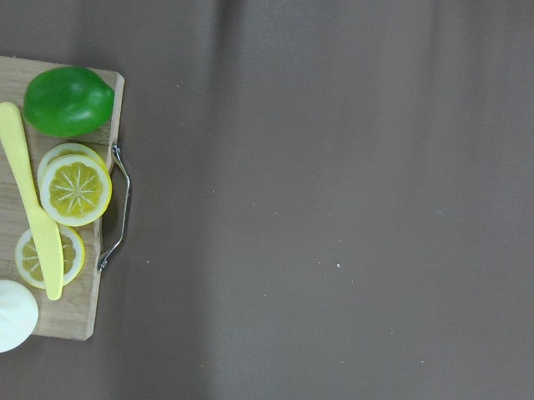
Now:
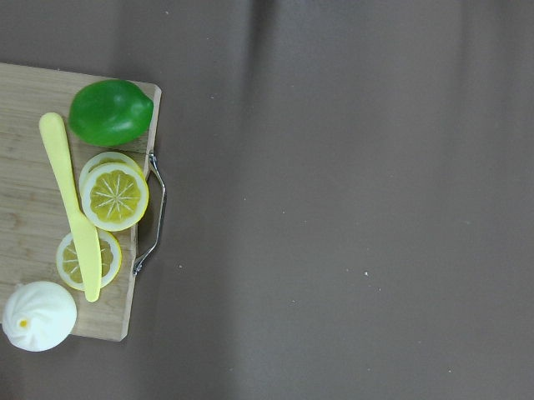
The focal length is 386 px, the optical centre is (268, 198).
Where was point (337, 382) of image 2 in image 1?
[310, 376]
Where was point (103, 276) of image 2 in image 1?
[66, 273]
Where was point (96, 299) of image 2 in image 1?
[58, 297]
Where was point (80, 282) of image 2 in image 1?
[41, 279]
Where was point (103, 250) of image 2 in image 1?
[64, 246]
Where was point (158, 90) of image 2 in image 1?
[121, 78]
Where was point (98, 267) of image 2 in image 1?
[59, 264]
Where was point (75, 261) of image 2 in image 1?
[35, 258]
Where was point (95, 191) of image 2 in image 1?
[54, 184]
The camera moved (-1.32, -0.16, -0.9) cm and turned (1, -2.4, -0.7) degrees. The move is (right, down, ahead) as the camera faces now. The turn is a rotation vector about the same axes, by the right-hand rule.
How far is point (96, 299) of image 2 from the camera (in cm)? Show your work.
In image 1: (58, 297)
Lens distortion: small
With the camera's turn undone = (58, 297) rotated by (-1, 2.4, 0.7) degrees = (76, 300)
Shift in x = 76 − 96 = -20 px
Pixels from centre = 76 − 268 = -192 px
Depth = (focal length × move right − pixels from centre × move ahead) ÷ shift = (386 × (-1.32) − (-192) × (-0.9)) ÷ (-20) = (-509.52 − 172.8) ÷ (-20) = -682.32 ÷ (-20) = 34.1 cm
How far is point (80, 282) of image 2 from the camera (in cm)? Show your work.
In image 1: (41, 279)
Lens distortion: small
With the camera's turn undone = (41, 279) rotated by (-1, 2.4, 0.7) degrees = (60, 281)
Shift in x = 60 − 80 = -20 px
Pixels from centre = 60 − 268 = -208 px
Depth = (focal length × move right − pixels from centre × move ahead) ÷ shift = (386 × (-1.32) − (-208) × (-0.9)) ÷ (-20) = (-509.52 − 187.2) ÷ (-20) = -696.72 ÷ (-20) = 34.8 cm
